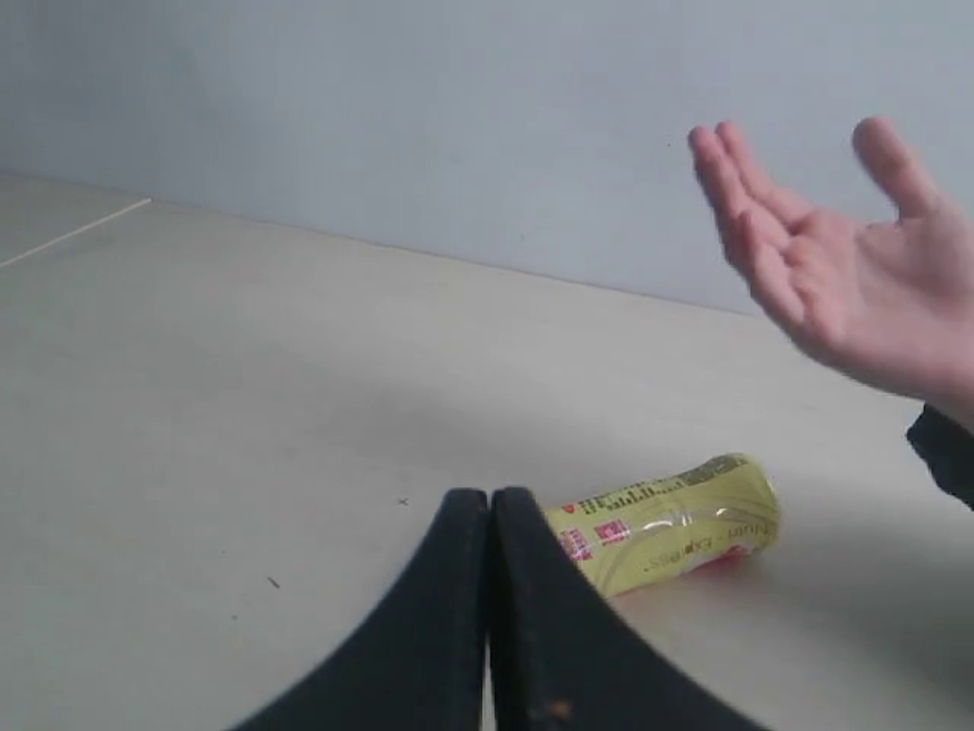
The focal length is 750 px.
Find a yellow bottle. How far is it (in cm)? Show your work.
Position in the image: (668, 541)
Edges: (652, 480), (681, 573)
Apparent size = sqrt((681 - 652)^2 + (573 - 480)^2) = 97 px
Actual size ≈ 5.8 cm
Distance from the camera = focal length * actual size / apparent size = 750 * 5.8 / 97 = 44.8 cm
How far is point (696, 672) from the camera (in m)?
0.437
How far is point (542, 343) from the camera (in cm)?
74.8
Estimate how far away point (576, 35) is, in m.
0.720
